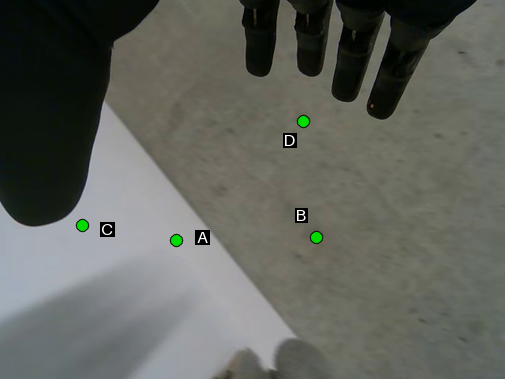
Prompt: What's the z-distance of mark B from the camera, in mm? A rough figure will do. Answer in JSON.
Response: {"result_mm": 621}

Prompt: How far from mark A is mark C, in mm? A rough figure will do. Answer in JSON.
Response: {"result_mm": 176}

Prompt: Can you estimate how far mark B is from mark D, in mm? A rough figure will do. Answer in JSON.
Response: {"result_mm": 225}

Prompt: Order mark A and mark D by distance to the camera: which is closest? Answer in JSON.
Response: {"result": "mark A"}

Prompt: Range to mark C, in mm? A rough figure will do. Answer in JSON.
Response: {"result_mm": 356}

